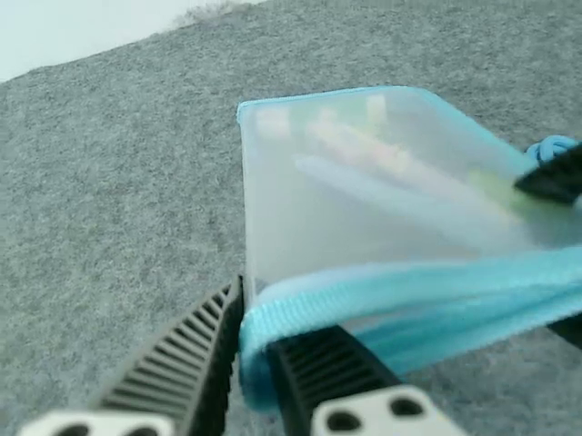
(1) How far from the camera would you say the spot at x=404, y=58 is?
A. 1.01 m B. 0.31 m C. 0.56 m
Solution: B.
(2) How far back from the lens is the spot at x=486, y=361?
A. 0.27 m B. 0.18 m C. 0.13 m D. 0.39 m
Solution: B.
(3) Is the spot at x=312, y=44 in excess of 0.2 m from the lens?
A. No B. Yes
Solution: B.
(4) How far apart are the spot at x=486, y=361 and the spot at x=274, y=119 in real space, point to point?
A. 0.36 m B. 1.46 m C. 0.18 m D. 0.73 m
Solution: C.
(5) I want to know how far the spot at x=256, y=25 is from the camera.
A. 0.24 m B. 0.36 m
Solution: B.
